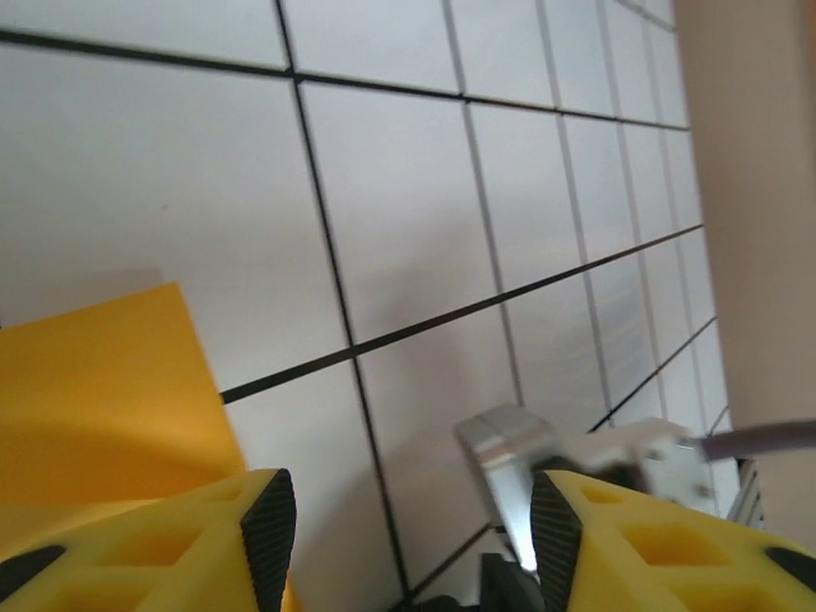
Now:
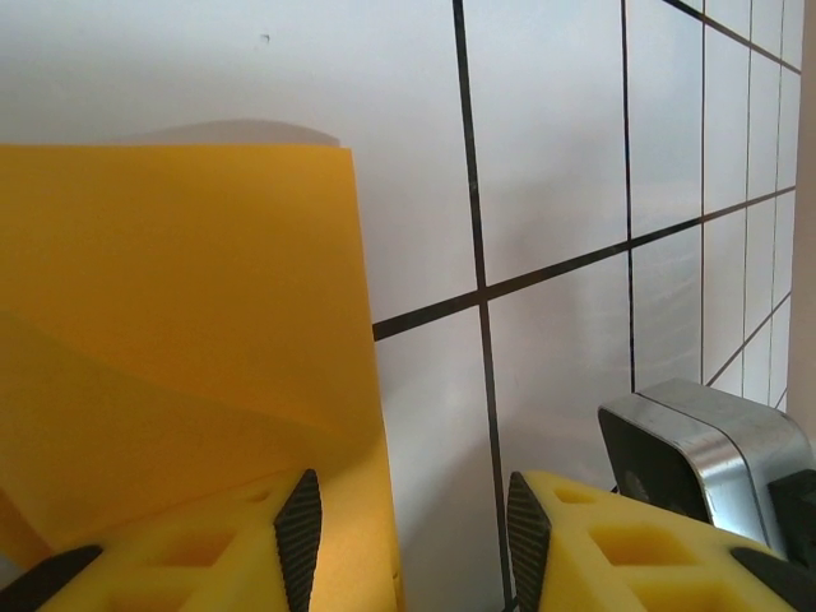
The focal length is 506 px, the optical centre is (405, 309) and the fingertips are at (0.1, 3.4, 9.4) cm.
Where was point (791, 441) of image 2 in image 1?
[545, 438]
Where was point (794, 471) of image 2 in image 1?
[545, 457]
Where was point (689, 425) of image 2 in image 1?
[487, 434]
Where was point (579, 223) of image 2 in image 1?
[449, 290]
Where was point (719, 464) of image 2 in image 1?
[497, 458]
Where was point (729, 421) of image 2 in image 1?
[514, 428]
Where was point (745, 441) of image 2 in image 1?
[519, 442]
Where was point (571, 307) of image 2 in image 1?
[447, 353]
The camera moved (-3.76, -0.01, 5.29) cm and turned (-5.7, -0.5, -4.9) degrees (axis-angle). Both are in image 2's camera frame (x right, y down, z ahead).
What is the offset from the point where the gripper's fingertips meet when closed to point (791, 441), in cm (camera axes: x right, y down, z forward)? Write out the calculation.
In image 1: (545, 438)
Lens distortion: small
With the camera's turn undone = (545, 438) rotated by (5.7, 0.5, 4.9) degrees = (538, 397)
Parallax in x = 538 - 791 = -253 px
Pixels from centre = 538 - 405 = 133 px
Depth = (focal length * move right - pixels from centre * move ahead) / parallax = (506 * (-3.76) - 133 * 5.29) / (-253) = (-1902.56 - 703.57) / (-253) = -2606.13 / (-253) = 10.3 cm
Right of the camera = (x - centre x) * depth / focal length = (791 - 405) * 10.3 / 506 = 7.9 cm
Down from the camera = (y - centre y) * depth / focal length = (441 - 309) * 10.3 / 506 = 2.7 cm
From the fingertips = (right, down, depth) - fingertips = (7.9, 2.7, 10.3) - (0.1, 3.4, 9.4) = (7.8, -0.7, 0.9) cm
Between the fingers? no
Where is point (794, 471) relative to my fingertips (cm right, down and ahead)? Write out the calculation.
In image 1: (545, 457)
Lens distortion: small
With the camera's turn undone = (545, 457) rotated by (5.7, 0.5, 4.9) degrees = (535, 415)
Parallax in x = 535 - 794 = -259 px
Pixels from centre = 535 - 405 = 130 px
Depth = (focal length * move right - pixels from centre * move ahead) / parallax = (506 * (-3.76) - 130 * 5.29) / (-259) = (-1902.56 - 687.7) / (-259) = -2590.26 / (-259) = 10.0 cm
Right of the camera = (x - centre x) * depth / focal length = (794 - 405) * 10.0 / 506 = 7.7 cm
Down from the camera = (y - centre y) * depth / focal length = (471 - 309) * 10.0 / 506 = 3.2 cm
From the fingertips = (right, down, depth) - fingertips = (7.7, 3.2, 10.0) - (0.1, 3.4, 9.4) = (7.6, -0.2, 0.6) cm
Between the fingers? no
